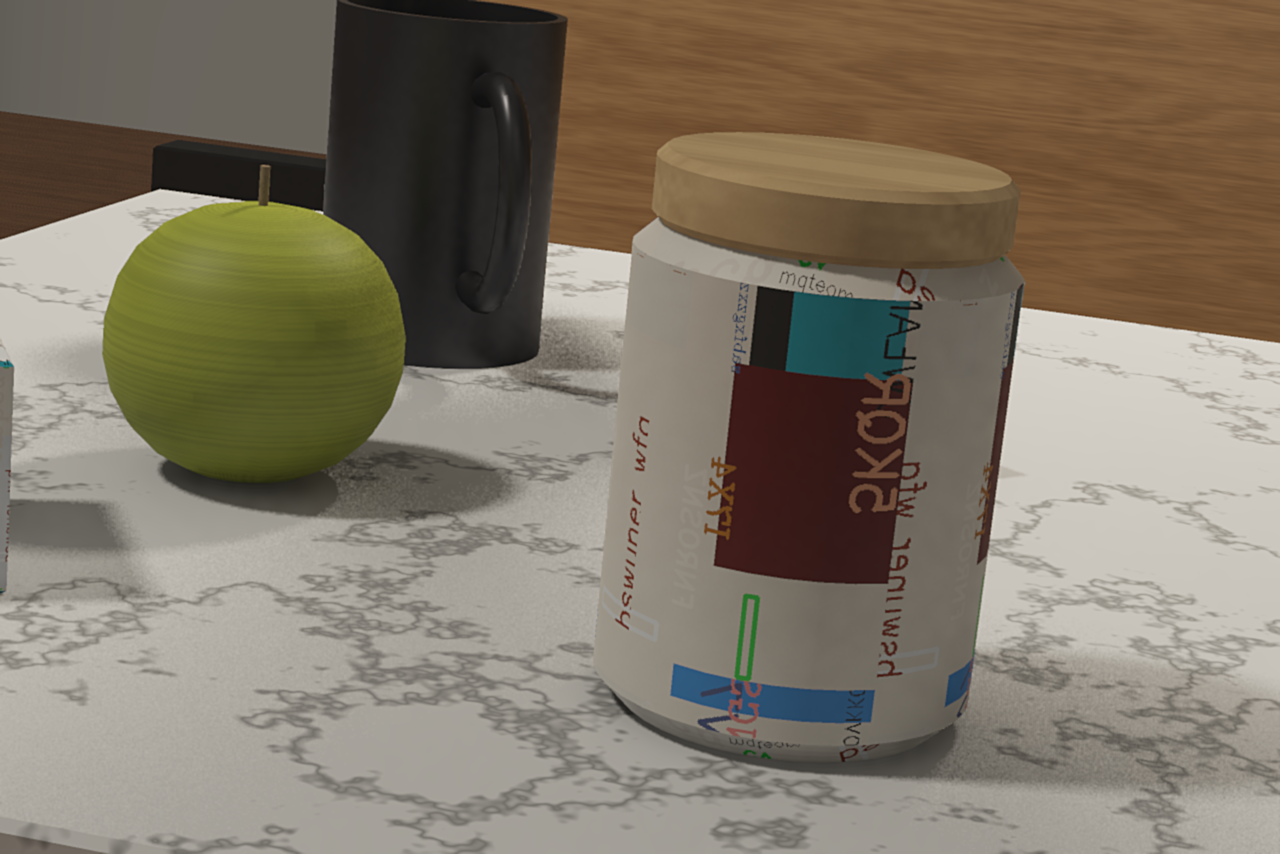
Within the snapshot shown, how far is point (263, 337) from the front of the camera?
2.053 feet

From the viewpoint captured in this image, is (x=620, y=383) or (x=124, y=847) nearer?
(x=124, y=847)

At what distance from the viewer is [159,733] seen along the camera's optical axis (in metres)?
0.493

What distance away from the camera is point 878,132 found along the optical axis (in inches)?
51.12

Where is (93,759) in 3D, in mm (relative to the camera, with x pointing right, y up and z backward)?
(-102, -62, -477)

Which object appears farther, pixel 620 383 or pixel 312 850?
pixel 620 383

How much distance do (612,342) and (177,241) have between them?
0.255m

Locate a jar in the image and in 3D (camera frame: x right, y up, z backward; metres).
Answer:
[807,443], at (0.032, -0.003, -0.488)

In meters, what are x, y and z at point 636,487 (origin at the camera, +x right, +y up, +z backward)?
(-0.001, -0.012, -0.511)

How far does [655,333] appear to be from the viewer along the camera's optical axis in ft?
1.646

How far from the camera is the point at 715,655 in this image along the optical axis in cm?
50.2

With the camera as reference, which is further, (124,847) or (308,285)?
(308,285)

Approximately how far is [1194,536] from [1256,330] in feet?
1.971

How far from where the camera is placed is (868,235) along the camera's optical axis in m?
0.481

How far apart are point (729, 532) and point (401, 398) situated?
28.7 centimetres

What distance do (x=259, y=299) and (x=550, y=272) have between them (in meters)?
0.359

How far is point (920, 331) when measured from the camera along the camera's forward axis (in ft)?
1.592

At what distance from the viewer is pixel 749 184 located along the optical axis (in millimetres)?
484
